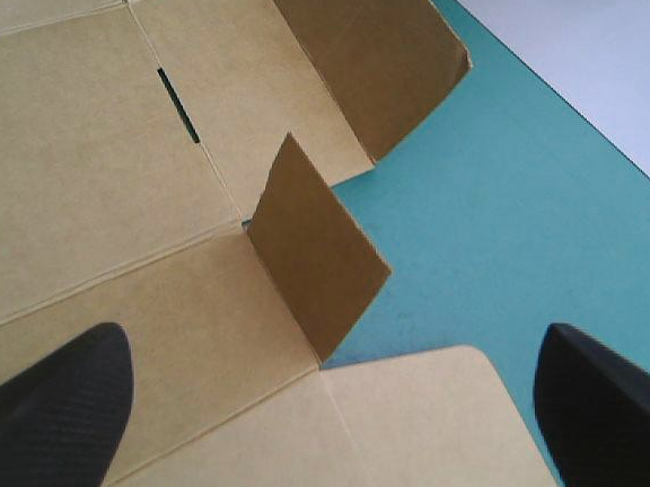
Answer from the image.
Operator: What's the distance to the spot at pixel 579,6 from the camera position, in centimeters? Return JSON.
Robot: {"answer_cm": 51.1}
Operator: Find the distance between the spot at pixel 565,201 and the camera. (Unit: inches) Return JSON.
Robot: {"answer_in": 16.6}
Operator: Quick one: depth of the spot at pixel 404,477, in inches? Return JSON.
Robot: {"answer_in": 12.3}
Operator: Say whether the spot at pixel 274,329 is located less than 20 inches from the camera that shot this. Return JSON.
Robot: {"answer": true}
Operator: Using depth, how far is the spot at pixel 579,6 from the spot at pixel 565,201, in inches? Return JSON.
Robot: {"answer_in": 8.5}
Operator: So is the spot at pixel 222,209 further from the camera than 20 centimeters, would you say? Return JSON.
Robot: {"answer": true}
